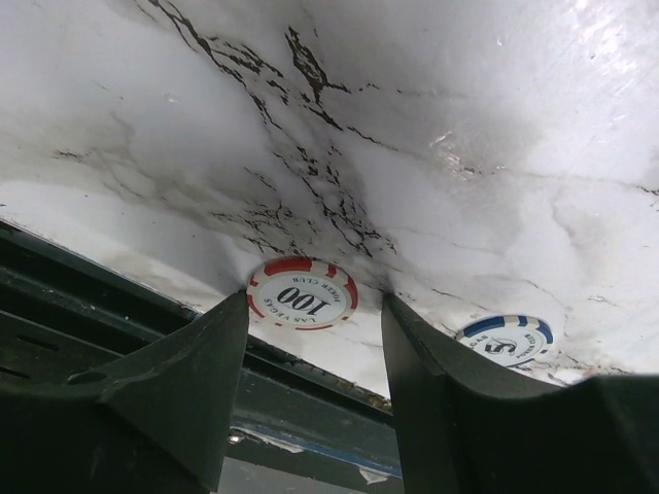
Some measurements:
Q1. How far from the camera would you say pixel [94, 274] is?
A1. 0.147 m

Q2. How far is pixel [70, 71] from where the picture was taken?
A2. 0.087 m

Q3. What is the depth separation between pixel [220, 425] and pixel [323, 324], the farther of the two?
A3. 0.046 m

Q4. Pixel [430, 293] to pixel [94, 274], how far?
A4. 0.123 m

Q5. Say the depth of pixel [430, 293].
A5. 0.145 m

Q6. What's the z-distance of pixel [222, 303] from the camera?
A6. 0.130 m

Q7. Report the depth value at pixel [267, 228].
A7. 0.123 m

